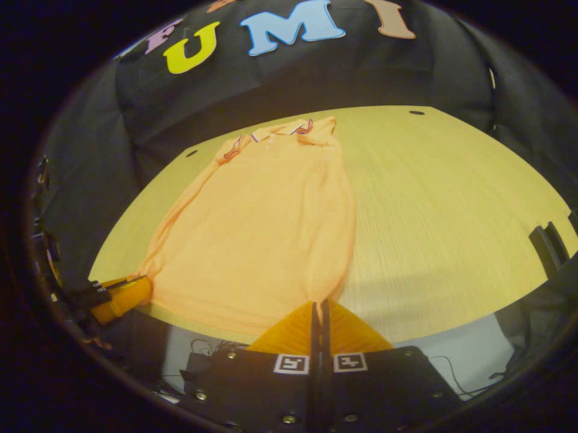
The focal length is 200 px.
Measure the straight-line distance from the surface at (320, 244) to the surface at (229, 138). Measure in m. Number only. 0.637
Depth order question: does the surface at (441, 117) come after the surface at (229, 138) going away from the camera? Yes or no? no
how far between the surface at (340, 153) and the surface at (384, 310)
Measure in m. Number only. 0.296
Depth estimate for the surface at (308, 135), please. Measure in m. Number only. 0.387
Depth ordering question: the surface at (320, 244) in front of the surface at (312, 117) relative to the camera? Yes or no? yes
